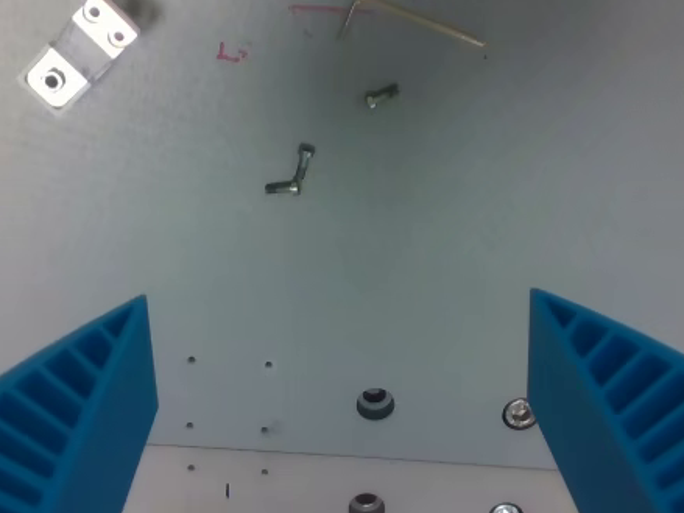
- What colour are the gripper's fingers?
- Blue
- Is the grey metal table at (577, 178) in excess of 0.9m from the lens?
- no
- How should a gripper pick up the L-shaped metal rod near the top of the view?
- Close the fingers across the middle of its long arm and lift it gently.
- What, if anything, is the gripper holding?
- The gripper is open and holding nothing.
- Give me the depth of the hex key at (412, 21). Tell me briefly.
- Estimated at 0.385m.
